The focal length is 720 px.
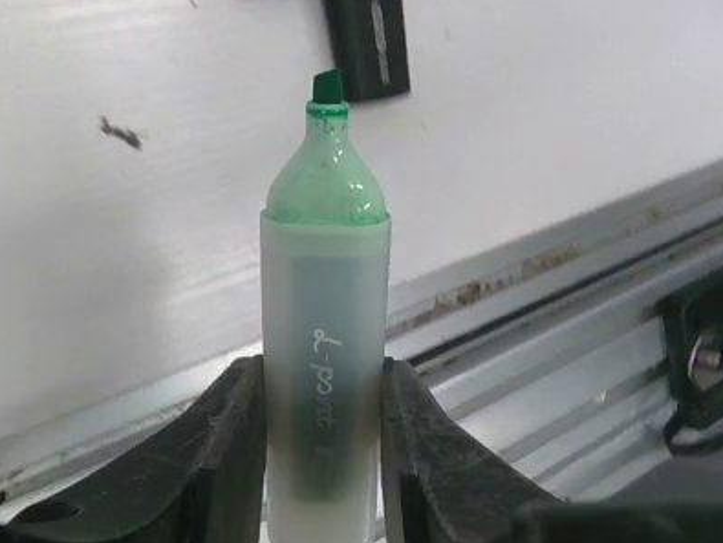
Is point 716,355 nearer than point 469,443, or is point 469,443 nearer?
point 469,443

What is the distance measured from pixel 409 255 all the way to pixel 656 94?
138 millimetres

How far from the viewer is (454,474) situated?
0.085 meters

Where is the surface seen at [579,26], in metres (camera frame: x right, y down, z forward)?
(0.083, -0.093, 0.276)

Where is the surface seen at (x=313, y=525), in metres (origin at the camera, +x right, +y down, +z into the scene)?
(-0.010, 0.052, 0.145)

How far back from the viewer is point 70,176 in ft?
0.628

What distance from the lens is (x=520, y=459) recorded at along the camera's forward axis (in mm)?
290

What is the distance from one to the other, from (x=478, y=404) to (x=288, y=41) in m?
0.150

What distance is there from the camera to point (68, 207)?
0.192 metres

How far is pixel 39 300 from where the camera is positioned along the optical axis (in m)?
0.191

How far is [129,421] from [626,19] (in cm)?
24.0

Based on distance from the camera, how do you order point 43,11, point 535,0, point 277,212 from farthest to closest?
1. point 535,0
2. point 43,11
3. point 277,212

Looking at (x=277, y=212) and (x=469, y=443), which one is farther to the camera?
(x=277, y=212)

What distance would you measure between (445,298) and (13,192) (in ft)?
0.482

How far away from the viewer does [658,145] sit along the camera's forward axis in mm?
308

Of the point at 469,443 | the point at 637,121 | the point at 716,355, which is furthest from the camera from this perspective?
the point at 716,355

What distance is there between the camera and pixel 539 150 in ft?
0.900

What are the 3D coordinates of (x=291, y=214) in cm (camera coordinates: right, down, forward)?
(-1.2, -1.0, 12.5)

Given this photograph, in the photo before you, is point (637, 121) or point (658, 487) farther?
point (658, 487)

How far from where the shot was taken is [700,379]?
32.9 centimetres

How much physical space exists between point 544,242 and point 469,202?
0.042 meters

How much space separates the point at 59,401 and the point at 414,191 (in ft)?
0.430

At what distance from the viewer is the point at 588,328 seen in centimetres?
30.0
